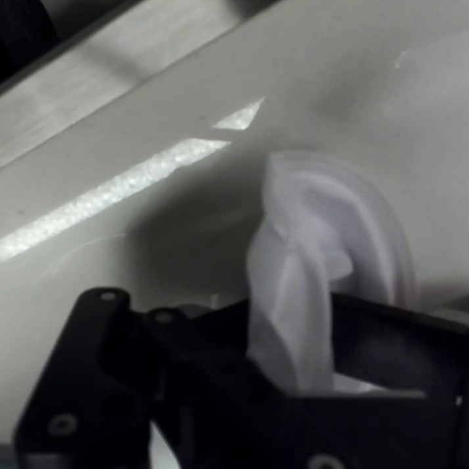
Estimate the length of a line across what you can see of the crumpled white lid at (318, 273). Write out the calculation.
Real size ≈ 4.9 cm
Opposite edges: (247, 273), (413, 273)
Apparent size = 413 - 247 = 166 px
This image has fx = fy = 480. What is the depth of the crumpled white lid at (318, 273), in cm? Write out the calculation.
Depth = focal length · real size / apparent size = 480 · 4.9 / 166 = 14.2 cm
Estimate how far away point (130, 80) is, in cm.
12.4
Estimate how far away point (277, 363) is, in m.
0.100
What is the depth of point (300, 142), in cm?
12.6
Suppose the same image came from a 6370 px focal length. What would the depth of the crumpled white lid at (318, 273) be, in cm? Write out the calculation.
Depth = focal length · real size / apparent size = 6370 · 4.9 / 166 = 188.0 cm
